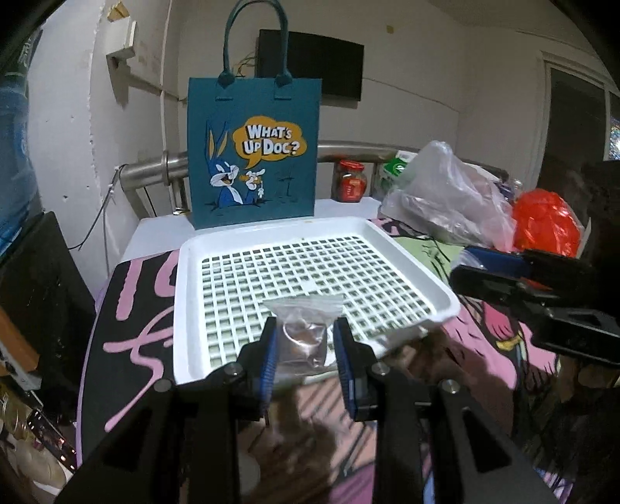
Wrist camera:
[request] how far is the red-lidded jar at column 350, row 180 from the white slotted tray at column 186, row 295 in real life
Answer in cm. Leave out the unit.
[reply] 46.4
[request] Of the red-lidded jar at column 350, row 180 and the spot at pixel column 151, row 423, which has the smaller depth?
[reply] spot at pixel column 151, row 423
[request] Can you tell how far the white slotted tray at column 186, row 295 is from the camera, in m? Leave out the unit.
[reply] 0.234
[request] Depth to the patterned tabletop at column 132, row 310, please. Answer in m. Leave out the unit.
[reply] 0.245
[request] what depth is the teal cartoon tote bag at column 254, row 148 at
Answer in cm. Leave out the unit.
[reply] 41.2
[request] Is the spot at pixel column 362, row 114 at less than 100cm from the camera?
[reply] nope
